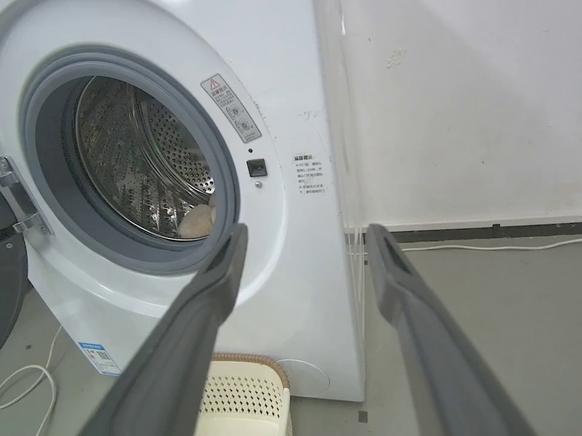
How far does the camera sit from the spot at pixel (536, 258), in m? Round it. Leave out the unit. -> 0.77
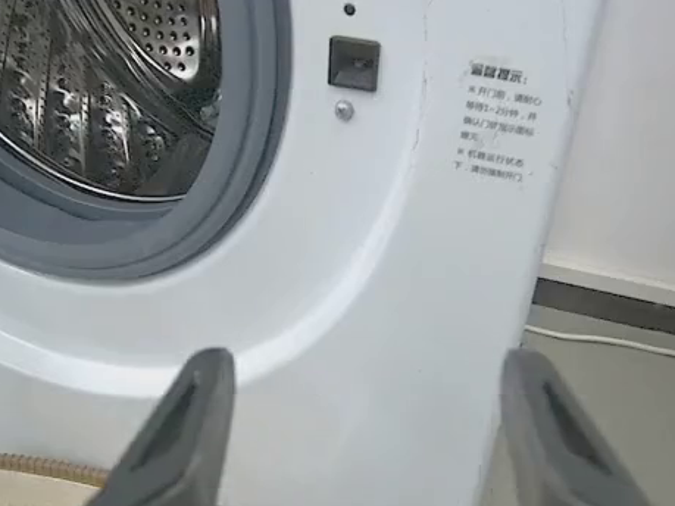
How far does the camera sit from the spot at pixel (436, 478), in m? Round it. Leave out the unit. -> 0.42
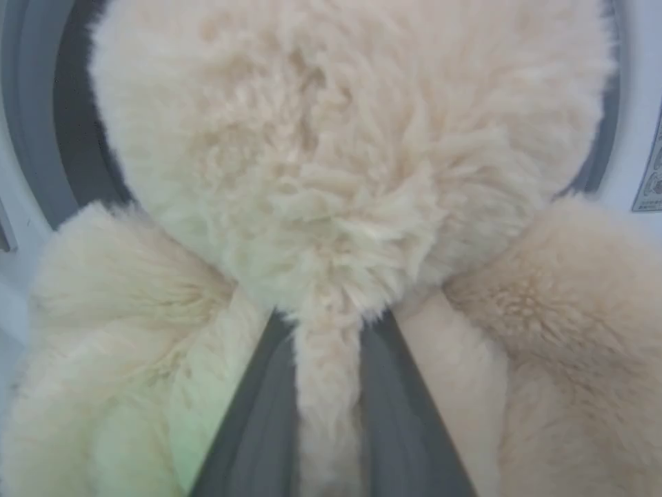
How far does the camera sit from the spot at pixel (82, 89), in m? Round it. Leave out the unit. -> 0.18
